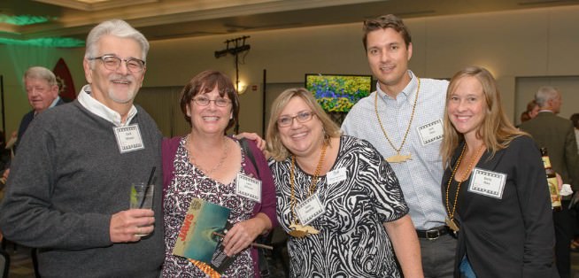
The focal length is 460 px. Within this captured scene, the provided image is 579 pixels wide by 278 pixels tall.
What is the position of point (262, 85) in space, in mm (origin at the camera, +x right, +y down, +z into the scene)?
(-688, -1365, 11672)

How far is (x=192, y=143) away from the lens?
203cm

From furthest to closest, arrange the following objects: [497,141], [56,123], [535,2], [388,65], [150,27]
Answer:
[150,27]
[535,2]
[388,65]
[497,141]
[56,123]

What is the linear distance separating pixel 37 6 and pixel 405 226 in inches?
396

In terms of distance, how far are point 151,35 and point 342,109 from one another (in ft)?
19.1

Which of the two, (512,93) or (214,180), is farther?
(512,93)

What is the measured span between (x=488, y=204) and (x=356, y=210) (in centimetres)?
52

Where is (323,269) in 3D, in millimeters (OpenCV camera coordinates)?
(137, 524, 1837)

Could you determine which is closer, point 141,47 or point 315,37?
point 141,47

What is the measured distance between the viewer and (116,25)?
1.70m

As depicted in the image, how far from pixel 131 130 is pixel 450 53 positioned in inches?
340

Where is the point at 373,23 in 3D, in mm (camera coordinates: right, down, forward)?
(410, -566, 2244)

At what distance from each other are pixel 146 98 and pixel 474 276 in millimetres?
13189

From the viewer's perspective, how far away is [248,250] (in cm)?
199

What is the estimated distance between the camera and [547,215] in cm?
174

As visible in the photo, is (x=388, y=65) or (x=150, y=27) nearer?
(x=388, y=65)

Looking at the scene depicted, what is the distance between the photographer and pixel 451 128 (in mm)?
2105

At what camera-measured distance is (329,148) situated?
6.26 feet

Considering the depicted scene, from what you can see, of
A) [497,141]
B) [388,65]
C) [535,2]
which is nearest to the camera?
[497,141]

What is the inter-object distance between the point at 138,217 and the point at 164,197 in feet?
1.27

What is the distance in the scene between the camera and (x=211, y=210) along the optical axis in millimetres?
1816

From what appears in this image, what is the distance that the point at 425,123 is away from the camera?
2201 mm

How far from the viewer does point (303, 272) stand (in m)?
1.92
